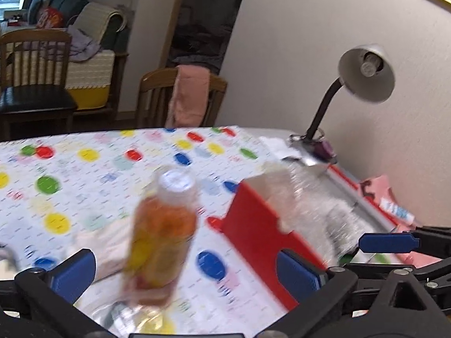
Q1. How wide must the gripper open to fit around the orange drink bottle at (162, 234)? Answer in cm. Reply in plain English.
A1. Width-wise, the orange drink bottle at (162, 234) comes in at 5.8 centimetres.

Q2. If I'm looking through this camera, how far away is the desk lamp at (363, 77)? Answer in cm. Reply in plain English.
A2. In camera coordinates, the desk lamp at (363, 77) has a depth of 54.9 centimetres.

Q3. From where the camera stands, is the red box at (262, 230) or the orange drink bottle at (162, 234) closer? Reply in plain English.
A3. Between the red box at (262, 230) and the orange drink bottle at (162, 234), the one closer to the camera is the orange drink bottle.

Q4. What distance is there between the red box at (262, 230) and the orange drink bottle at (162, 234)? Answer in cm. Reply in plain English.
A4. The 3D distance between the red box at (262, 230) and the orange drink bottle at (162, 234) comes to 19.2 centimetres.

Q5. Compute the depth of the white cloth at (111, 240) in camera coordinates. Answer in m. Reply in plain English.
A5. The camera is separated from the white cloth at (111, 240) by 0.365 metres.

